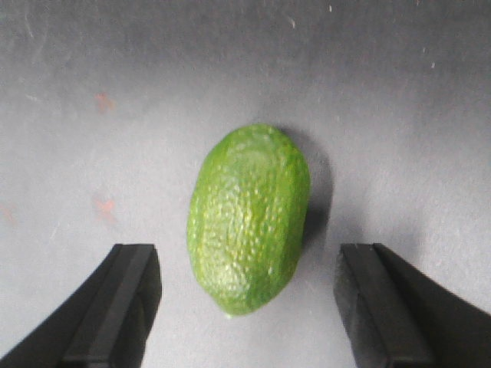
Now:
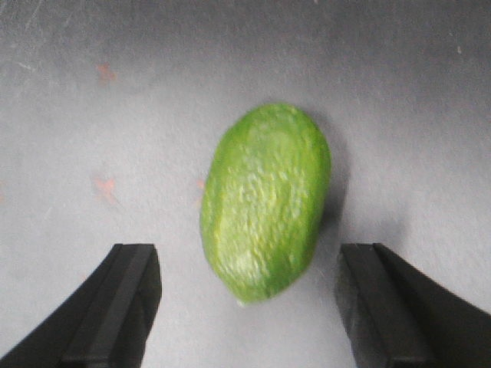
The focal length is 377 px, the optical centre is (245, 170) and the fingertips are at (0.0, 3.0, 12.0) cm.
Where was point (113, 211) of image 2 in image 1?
[113, 231]
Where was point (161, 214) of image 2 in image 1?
[157, 232]
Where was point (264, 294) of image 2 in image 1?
[246, 305]
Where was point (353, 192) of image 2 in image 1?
[337, 204]
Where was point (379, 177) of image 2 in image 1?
[362, 189]
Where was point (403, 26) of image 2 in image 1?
[379, 45]
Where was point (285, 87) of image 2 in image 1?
[269, 108]
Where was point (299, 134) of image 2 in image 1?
[274, 153]
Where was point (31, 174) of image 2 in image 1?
[37, 198]
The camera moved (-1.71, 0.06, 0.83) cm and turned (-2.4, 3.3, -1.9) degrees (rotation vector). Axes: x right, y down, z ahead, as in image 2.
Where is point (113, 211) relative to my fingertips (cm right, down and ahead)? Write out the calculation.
Match in image 1: (113, 231)
Lens distortion: small
Without the rotation = (113, 231) rotated by (2.4, -3.3, 1.9) degrees = (87, 211)
Shift in x = 87 - 113 = -26 px
Pixels from centre = 87 - 245 = -158 px
Depth = (focal length · move right - pixels from centre · move ahead) / shift = (377 · (-1.71) - (-158) · 0.83) / (-26) = (-644.67 - (-131.14)) / (-26) = -513.53 / (-26) = 19.8 cm
Right of the camera = (x - centre x) · depth / focal length = (113 - 245) · 19.8 / 377 = -6.9 cm
Down from the camera = (y - centre y) · depth / focal length = (211 - 170) · 19.8 / 377 = 2.2 cm
Offset = (right, down, depth) - fingertips = (-6.9, 2.2, 19.8) - (0.0, 3.0, 12.0) = (-6.9, -0.8, 7.8) cm
Would the fingertips close on that exact spot? no
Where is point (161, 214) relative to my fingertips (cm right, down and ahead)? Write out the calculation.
Match in image 1: (157, 232)
Lens distortion: small
Without the rotation = (157, 232) rotated by (2.4, -3.3, 1.9) degrees = (133, 213)
Shift in x = 133 - 161 = -28 px
Pixels from centre = 133 - 245 = -112 px
Depth = (focal length · move right - pixels from centre · move ahead) / shift = (377 · (-1.71) - (-112) · 0.83) / (-28) = (-644.67 - (-92.96)) / (-28) = -551.71 / (-28) = 19.7 cm
Right of the camera = (x - centre x) · depth / focal length = (161 - 245) · 19.7 / 377 = -4.4 cm
Down from the camera = (y - centre y) · depth / focal length = (214 - 170) · 19.7 / 377 = 2.3 cm
Offset = (right, down, depth) - fingertips = (-4.4, 2.3, 19.7) - (0.0, 3.0, 12.0) = (-4.4, -0.7, 7.7) cm
Would the fingertips close on that exact spot? no
